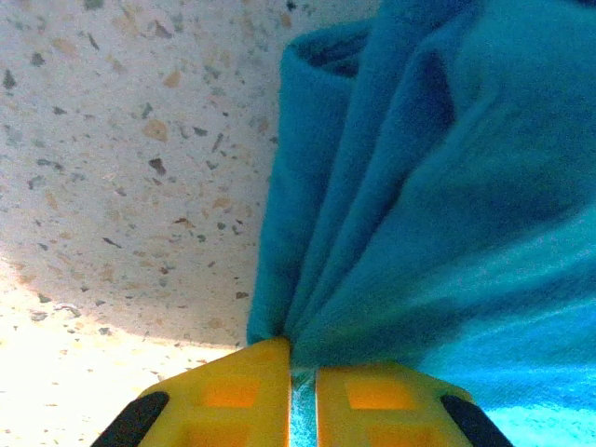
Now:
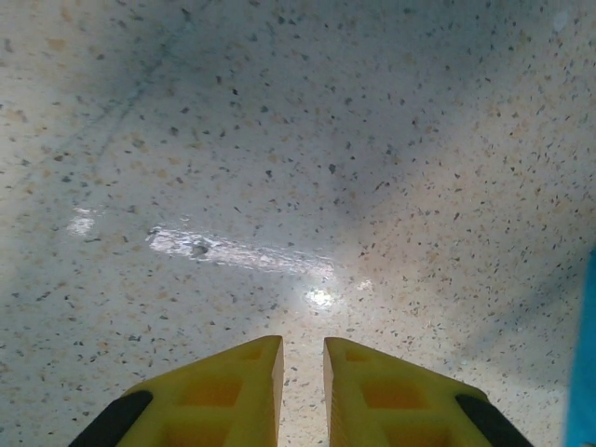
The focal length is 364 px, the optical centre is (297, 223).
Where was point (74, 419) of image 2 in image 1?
out of view
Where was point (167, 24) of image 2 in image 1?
out of view
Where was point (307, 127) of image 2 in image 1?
[225, 41]
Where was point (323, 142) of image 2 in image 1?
[275, 81]
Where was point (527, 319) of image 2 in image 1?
out of view
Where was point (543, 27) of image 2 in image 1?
out of view
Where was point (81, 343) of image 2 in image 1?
out of view
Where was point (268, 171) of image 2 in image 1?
[154, 161]
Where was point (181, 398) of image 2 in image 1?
on the gripper
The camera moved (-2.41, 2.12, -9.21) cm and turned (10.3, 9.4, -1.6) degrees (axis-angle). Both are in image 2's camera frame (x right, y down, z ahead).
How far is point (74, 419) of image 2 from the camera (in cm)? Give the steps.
Same point in image 1: out of view, so can't triangulate
Depth ≈ 18.4 cm
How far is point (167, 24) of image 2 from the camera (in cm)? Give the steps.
Same point in image 1: out of view, so can't triangulate
Depth ≈ 12.5 cm
